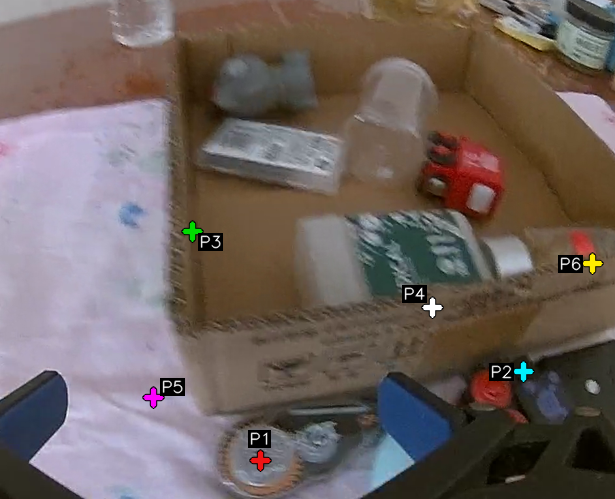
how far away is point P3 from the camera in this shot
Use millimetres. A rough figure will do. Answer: Approximately 247 mm.
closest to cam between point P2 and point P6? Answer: That would be point P6.
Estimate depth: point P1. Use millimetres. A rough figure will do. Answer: It's roughly 190 mm from the lens.
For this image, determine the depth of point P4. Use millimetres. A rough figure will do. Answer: I'd estimate 172 mm.
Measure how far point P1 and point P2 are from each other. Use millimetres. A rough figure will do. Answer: approx 126 mm
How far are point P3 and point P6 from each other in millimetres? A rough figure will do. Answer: Somewhere around 193 mm.
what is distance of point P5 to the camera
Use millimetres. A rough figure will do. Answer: It's about 212 mm away.
